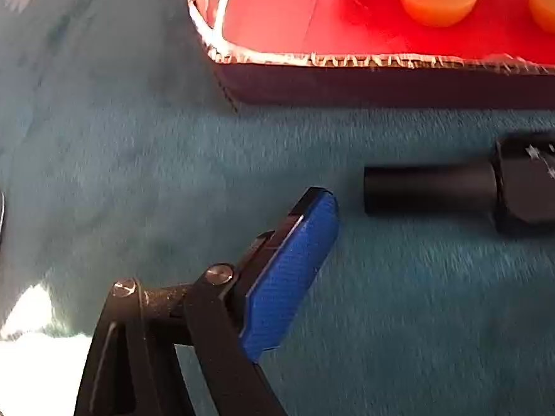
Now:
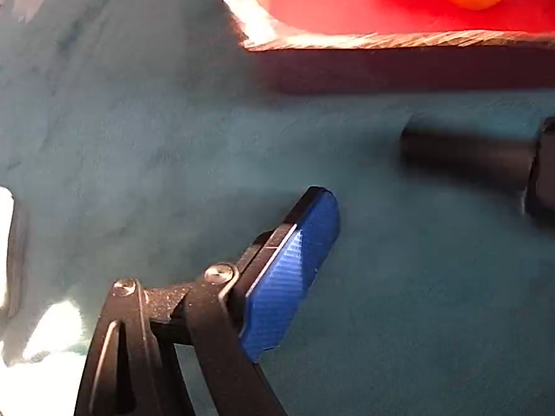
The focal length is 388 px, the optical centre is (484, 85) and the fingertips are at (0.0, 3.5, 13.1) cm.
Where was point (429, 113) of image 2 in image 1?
[384, 128]
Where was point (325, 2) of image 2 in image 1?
[289, 16]
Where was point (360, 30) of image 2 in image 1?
[319, 46]
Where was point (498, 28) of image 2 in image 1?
[458, 47]
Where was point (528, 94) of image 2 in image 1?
[482, 114]
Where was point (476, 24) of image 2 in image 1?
[438, 41]
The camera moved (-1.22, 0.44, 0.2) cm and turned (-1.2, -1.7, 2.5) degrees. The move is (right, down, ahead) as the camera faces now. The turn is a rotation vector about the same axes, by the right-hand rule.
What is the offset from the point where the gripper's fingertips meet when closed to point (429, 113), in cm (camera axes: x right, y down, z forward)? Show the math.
In image 1: (384, 128)
Lens distortion: small
Corrected for the turn = (384, 128) rotated by (1.2, 1.7, -2.5) degrees = (398, 124)
Shift in x = 398 - 429 = -31 px
Pixels from centre = 398 - 484 = -86 px
Depth = (focal length * move right - pixels from centre * move ahead) / shift = (388 * (-1.22) - (-86) * 0.2) / (-31) = (-473.36 - (-17.2)) / (-31) = -456.16 / (-31) = 14.7 cm
Right of the camera = (x - centre x) * depth / focal length = (429 - 484) * 14.7 / 388 = -2.1 cm
Down from the camera = (y - centre y) * depth / focal length = (113 - 85) * 14.7 / 388 = 1.1 cm
Offset = (right, down, depth) - fingertips = (-2.1, 1.1, 14.7) - (0.0, 3.5, 13.1) = (-2.1, -2.4, 1.6) cm
Between the fingers? no
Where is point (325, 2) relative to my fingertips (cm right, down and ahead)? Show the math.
In image 1: (289, 16)
Lens distortion: too large to triangulate
Depth ≈ 13.6 cm
Right of the camera ≈ -6.0 cm
Down from the camera ≈ -3.1 cm
Offset = (right, down, depth) - fingertips = (-6.0, -3.1, 13.6) - (0.0, 3.5, 13.1) = (-6.0, -6.6, 0.5) cm
Between the fingers? no
